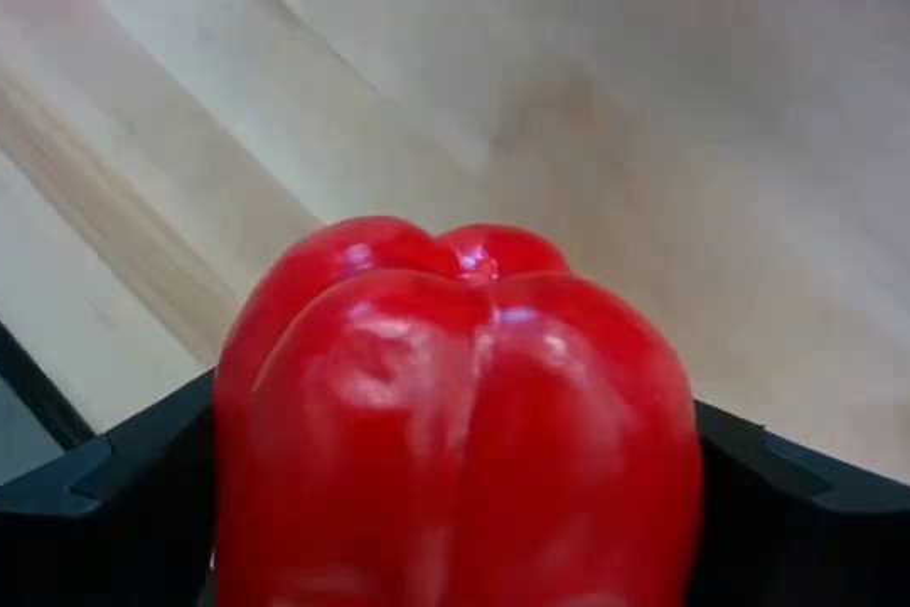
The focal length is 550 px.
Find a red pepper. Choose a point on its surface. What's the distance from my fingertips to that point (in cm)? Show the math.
Where the fingertips would meet: pixel (432, 396), depth ≈ 10.9 cm
Red pepper: pixel (460, 469), depth ≈ 6.4 cm
Ahead = object depth − fingertip depth = 6.4 − 10.9 = -4.5 cm
Right of the fingertips ≈ -0.1 cm
Down from the fingertips ≈ 0.1 cm
Straight-line distance = √(ahead² + right² + down²) = √((-4.5)² + (-0.1)² + 0.1²) = 4.5 cm
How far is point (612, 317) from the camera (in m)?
0.072
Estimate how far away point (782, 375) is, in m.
0.158
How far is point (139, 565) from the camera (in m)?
0.066
